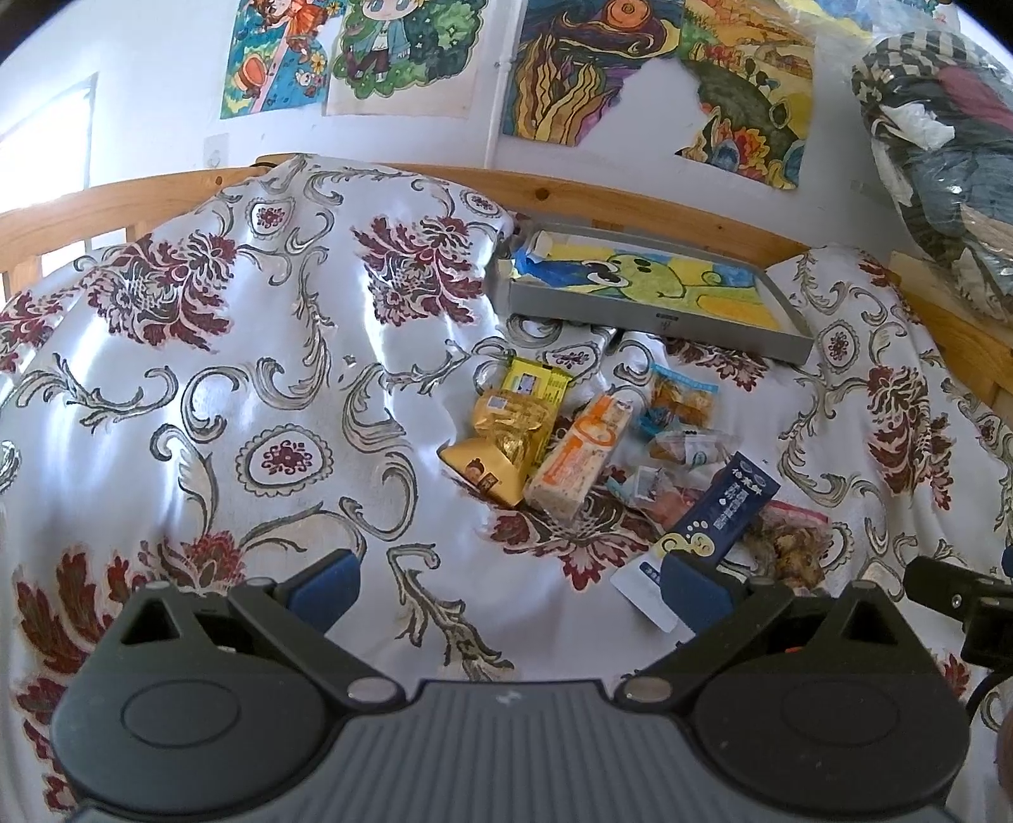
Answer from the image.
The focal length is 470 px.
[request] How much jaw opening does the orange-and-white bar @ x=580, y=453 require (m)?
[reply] The orange-and-white bar @ x=580, y=453: about 0.035 m.
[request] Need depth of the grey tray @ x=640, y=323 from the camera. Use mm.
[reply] 471 mm from the camera.
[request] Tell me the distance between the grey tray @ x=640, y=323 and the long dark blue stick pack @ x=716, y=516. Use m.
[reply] The distance is about 0.258 m.
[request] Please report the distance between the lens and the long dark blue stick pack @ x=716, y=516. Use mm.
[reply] It's roughly 278 mm from the lens.
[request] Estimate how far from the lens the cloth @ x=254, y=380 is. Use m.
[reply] About 0.315 m from the camera.
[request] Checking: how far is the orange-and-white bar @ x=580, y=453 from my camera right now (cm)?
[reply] Estimated at 32.5 cm.
